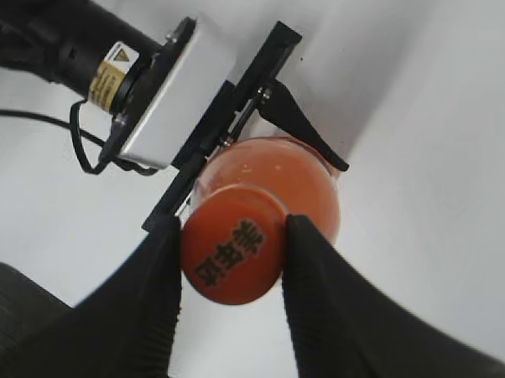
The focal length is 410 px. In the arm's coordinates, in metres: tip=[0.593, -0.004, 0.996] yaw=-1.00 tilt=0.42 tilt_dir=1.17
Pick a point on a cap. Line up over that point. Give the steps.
Cap: pixel (232, 255)
Spot straight below the gripper: (234, 249)
Error right in the image ≈ 0.002 m
Error up in the image ≈ 0.001 m
Image right, in the arm's axes = (cos(yaw), sin(yaw)) = (cos(-1.00), sin(-1.00)) = (0.540, -0.841)
Image up, in the arm's axes = (-sin(yaw), cos(yaw)) = (0.841, 0.540)
Move = error right * image right + error up * image up = 0.002 * (0.540, -0.841) + 0.001 * (0.841, 0.540) = (0.002, -0.001) m
Goal = tip + move = (0.593, -0.004) + (0.002, -0.001) = (0.595, -0.005) m
Distance to move = sqrt(0.002^2 + (-0.001)^2) = 0.002 m
Lined up before moving (within 0.02 m)? 0.002 < 0.02, so yes
